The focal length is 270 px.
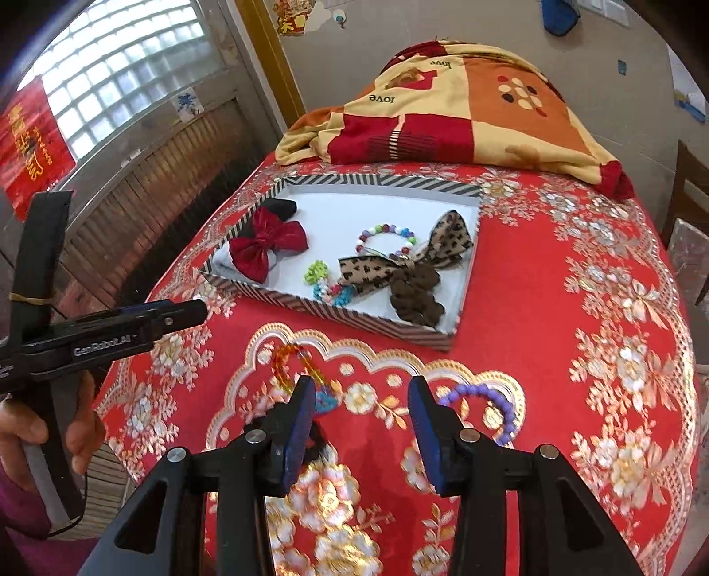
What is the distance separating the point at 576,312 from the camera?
0.714ft

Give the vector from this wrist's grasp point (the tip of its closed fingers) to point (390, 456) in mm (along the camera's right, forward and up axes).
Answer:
(26, 67, -76)

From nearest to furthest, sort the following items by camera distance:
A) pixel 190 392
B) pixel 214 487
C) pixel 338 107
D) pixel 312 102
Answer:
1. pixel 214 487
2. pixel 190 392
3. pixel 338 107
4. pixel 312 102

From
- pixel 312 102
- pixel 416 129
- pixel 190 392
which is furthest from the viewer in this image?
pixel 312 102

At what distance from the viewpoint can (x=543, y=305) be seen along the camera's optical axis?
0.23 m

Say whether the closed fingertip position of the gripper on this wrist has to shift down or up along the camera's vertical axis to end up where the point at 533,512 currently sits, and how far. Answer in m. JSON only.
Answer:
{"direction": "down", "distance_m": 0.017}

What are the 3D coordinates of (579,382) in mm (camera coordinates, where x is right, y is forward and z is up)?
(202, 182, -62)

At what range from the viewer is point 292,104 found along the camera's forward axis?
0.69 m

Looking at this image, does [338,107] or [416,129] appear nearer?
[416,129]

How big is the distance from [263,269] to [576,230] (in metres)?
0.42

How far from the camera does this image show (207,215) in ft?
1.97

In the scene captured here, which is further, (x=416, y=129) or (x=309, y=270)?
(x=416, y=129)

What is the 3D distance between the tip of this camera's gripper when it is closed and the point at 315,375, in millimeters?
125

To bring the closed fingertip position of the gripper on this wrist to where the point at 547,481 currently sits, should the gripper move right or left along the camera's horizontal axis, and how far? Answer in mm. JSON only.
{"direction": "right", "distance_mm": 52}

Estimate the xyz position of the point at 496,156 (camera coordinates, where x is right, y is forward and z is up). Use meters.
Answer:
(0.232, 0.355, 0.262)

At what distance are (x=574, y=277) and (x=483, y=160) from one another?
258 mm

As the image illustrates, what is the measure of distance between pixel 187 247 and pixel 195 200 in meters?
0.20

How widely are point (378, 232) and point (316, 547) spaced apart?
347mm

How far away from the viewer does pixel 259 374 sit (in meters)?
0.26

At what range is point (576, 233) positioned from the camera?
27.0cm

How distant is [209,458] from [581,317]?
1.039 feet

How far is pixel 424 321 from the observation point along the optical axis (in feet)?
0.77

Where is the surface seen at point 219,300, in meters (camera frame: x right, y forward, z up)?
(-0.188, 0.340, 0.019)

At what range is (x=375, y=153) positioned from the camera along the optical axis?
0.43 metres

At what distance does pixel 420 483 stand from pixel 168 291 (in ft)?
1.52

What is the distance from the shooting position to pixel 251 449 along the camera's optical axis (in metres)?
0.07

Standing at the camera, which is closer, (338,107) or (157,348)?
(157,348)
